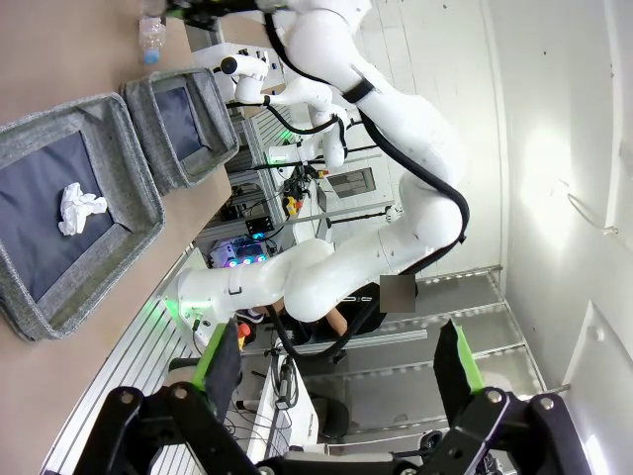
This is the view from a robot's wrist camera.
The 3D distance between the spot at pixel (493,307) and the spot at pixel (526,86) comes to two hundred fifty-seven centimetres.
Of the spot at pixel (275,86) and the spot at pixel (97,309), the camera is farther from the spot at pixel (275,86).
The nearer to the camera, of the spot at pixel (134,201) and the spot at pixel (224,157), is the spot at pixel (134,201).
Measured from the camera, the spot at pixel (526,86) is two hundred twenty-six centimetres away.
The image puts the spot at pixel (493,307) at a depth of three hundred eighty-six centimetres.
